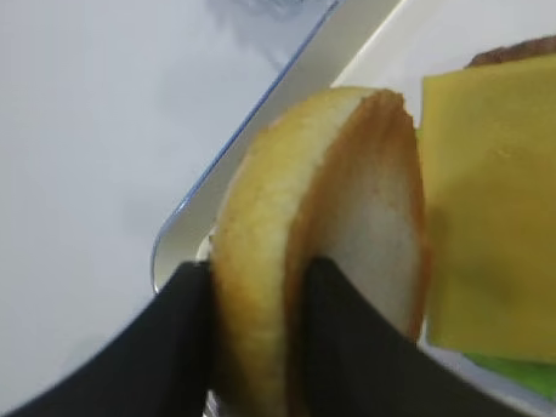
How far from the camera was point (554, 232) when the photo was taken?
0.586 ft

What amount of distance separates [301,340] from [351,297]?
1.6 centimetres

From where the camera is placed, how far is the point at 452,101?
200 mm

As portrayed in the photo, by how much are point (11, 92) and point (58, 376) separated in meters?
0.225

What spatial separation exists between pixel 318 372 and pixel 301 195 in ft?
0.101

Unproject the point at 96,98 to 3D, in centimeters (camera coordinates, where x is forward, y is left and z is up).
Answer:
(40.0, 12.4, 7.5)

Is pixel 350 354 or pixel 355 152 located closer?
pixel 350 354

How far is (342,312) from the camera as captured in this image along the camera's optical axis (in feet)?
0.311

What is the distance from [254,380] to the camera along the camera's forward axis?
10.7cm

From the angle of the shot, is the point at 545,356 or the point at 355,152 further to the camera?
the point at 545,356

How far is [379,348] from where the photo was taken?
3.30 inches

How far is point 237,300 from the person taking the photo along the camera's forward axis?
106 millimetres

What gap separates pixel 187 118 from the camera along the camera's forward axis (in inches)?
13.60

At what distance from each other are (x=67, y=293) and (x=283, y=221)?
1.146 feet

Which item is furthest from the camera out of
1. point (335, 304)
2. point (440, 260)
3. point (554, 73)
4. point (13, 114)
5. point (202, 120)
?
point (13, 114)

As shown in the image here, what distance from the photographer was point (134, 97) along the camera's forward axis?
0.376 m

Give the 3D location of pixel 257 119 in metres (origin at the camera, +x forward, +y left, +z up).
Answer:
(0.281, 0.010, 0.043)

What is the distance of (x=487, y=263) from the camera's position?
19.1cm

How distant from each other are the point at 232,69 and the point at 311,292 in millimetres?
241

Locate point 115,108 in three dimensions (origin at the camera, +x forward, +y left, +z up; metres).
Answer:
(0.387, 0.107, 0.066)

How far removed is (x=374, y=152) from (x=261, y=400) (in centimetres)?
5.7

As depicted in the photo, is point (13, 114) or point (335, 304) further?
point (13, 114)

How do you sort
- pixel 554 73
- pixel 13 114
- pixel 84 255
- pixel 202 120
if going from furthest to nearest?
pixel 13 114 > pixel 84 255 > pixel 202 120 > pixel 554 73
